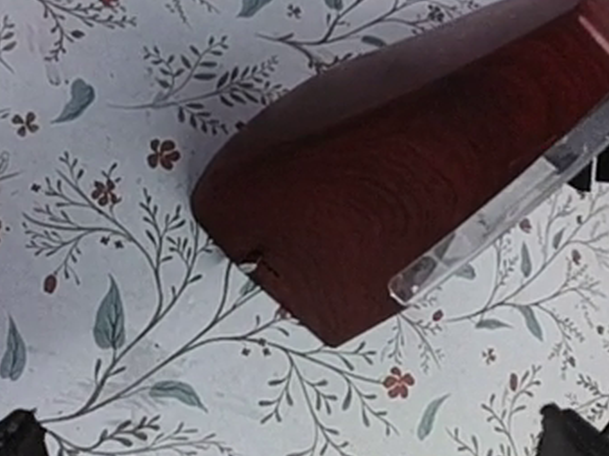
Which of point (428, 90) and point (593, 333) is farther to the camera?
point (593, 333)

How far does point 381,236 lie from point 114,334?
12.3cm

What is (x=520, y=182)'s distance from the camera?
0.602 feet

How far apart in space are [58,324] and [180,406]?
6.4cm

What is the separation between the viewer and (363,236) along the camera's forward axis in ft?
0.748

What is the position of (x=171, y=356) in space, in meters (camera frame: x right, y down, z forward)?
(-0.058, 0.058, 0.265)

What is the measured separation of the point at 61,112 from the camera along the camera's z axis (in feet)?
0.888

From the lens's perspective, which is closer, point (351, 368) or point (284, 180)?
point (284, 180)

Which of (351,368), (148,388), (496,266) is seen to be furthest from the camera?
(496,266)

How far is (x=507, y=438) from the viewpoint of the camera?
0.339m

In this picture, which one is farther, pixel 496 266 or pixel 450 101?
pixel 496 266

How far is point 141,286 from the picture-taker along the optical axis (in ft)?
0.878

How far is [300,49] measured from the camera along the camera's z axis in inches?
13.80

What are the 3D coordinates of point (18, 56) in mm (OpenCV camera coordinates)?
(-139, -80, 266)

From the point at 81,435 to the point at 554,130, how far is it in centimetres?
21.3

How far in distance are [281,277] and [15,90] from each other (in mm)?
152

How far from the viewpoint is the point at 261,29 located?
0.341 meters

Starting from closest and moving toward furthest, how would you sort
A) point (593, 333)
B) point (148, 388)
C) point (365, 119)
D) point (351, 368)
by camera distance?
1. point (365, 119)
2. point (148, 388)
3. point (351, 368)
4. point (593, 333)

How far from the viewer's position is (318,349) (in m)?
0.300

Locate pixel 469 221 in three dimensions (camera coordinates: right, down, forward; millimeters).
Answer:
(55, -1, 201)

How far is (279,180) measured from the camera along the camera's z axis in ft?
0.767

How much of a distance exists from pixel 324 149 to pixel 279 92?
131mm

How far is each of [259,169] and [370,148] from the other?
5.3cm
